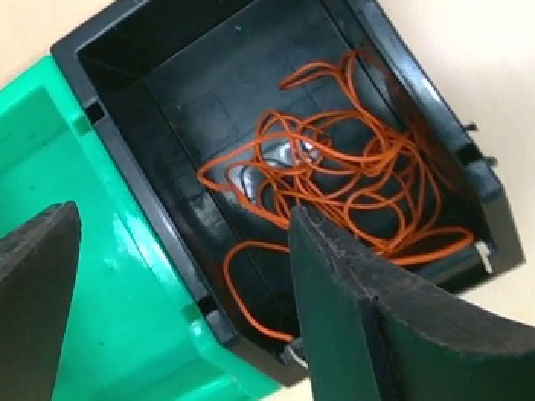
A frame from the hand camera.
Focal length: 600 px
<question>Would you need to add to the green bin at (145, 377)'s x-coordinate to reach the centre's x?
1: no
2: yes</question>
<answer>2</answer>
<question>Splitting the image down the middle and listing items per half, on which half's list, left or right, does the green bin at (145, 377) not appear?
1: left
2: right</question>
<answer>2</answer>
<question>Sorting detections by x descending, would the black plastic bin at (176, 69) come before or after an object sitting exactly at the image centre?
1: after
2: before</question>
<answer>1</answer>
